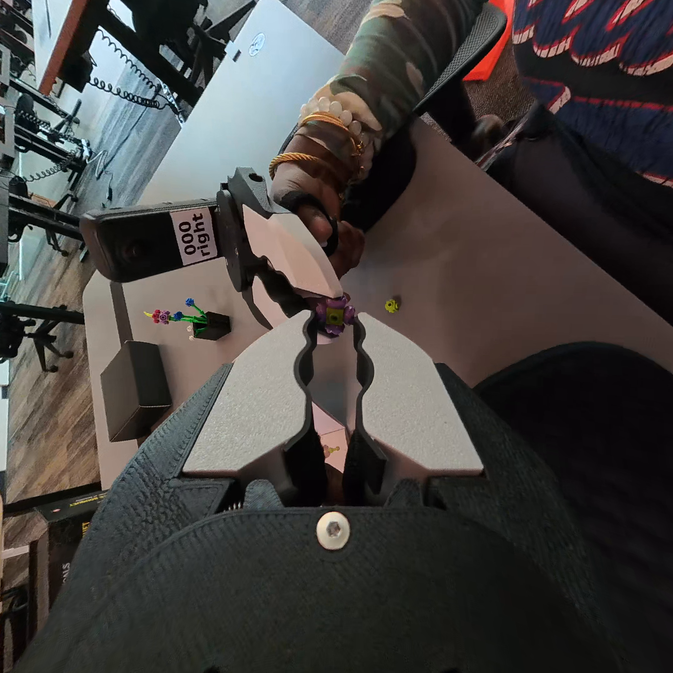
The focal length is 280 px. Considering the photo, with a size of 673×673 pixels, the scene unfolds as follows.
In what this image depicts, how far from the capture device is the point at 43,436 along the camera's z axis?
108.39 inches

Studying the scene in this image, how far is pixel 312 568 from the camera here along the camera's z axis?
45 mm

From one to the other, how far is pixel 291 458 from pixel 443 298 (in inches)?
8.33

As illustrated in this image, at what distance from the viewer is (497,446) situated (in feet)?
0.222

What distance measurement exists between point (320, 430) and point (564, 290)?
9.22 inches

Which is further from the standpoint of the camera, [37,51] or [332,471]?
[37,51]

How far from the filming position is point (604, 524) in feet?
0.525

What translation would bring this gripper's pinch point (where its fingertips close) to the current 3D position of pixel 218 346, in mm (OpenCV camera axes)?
(-165, 23, 254)

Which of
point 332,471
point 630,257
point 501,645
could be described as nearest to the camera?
point 501,645

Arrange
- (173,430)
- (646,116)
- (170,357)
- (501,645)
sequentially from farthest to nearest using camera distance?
1. (170,357)
2. (646,116)
3. (173,430)
4. (501,645)

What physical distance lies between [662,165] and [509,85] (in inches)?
45.72

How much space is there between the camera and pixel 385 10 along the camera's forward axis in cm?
23.0

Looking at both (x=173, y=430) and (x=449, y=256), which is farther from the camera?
(x=449, y=256)

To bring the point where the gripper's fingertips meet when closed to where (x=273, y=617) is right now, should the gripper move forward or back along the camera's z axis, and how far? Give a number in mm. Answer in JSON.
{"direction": "back", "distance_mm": 103}

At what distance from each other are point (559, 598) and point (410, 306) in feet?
0.749

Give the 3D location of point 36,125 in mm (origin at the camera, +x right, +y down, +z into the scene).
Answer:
(-3205, -2251, 3014)

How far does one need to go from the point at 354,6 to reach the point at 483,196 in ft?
5.862

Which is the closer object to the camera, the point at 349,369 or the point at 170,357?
the point at 349,369

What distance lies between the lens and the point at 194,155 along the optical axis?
512mm

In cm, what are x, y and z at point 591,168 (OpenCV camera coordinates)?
(17.9, -11.8, 19.8)

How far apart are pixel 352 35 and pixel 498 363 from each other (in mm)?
1780

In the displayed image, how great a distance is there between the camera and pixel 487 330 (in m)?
0.221

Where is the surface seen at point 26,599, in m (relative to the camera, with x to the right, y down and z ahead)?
(-1.516, 1.285, 1.379)

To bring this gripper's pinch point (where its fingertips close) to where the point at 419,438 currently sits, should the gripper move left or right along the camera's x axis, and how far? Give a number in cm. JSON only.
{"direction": "right", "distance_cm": 2.1}

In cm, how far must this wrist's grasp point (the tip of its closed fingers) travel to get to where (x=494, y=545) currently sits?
11.0

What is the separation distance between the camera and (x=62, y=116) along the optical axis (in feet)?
11.137

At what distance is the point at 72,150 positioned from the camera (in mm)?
3207
